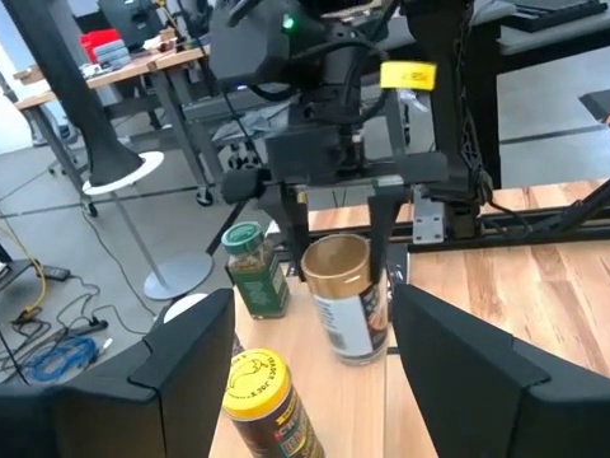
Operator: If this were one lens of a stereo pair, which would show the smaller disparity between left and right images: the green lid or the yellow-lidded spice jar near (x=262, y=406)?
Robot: the green lid
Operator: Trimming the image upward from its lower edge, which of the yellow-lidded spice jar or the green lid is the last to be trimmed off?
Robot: the green lid
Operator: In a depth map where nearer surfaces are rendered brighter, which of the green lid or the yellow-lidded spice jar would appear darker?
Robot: the green lid
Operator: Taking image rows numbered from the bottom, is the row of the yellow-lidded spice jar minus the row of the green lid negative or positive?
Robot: negative
